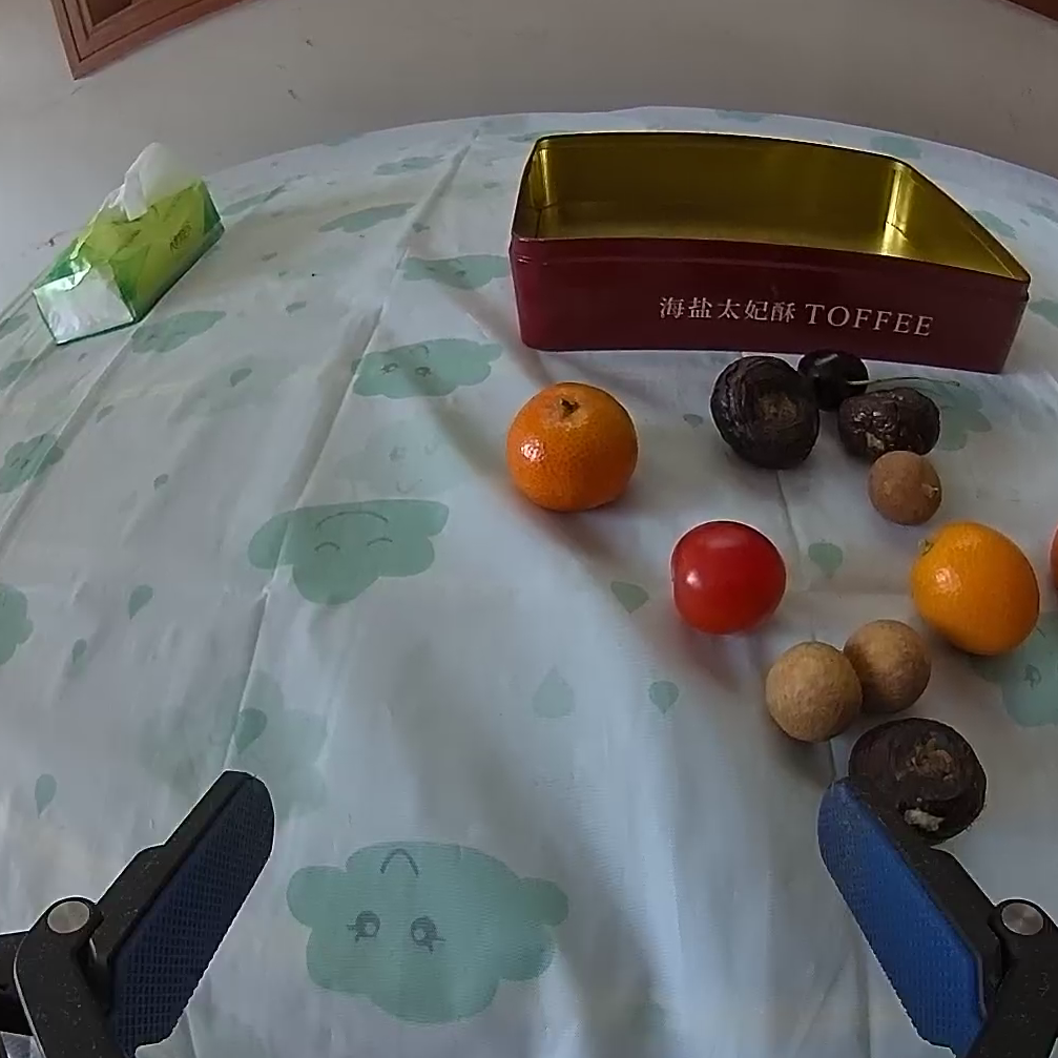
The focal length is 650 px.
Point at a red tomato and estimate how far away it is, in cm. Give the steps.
Pixel: (725, 576)
Opposite edges: (728, 521), (728, 635)
Apparent span = 635 − 521 = 114 px
Real span ≈ 3.0 cm
Depth = focal length × real span ÷ apparent span = 650 × 3.0 ÷ 114 = 17.1 cm
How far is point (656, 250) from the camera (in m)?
0.217
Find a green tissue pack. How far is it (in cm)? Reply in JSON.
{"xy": [128, 260], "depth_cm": 31.9}
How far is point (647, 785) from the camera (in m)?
0.151
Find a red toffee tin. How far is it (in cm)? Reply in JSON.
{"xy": [761, 311], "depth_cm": 23.2}
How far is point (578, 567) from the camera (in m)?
0.192
